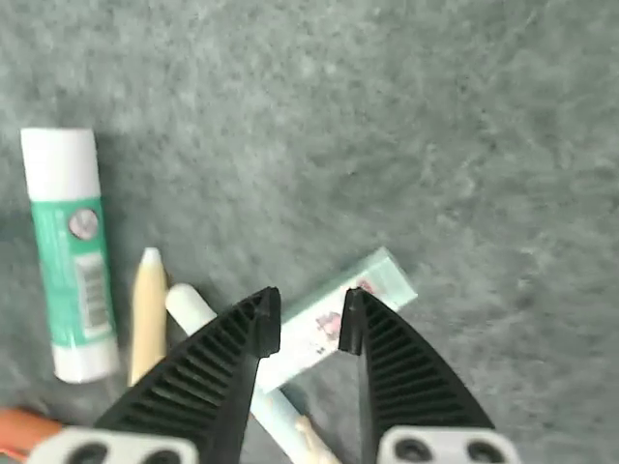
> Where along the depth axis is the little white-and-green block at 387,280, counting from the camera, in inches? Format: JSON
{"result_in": 5.1}
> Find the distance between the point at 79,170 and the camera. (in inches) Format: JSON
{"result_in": 5.2}
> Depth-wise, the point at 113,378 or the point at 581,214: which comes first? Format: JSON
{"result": "point at 581,214"}
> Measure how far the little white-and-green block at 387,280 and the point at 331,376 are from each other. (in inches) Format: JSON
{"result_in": 1.8}
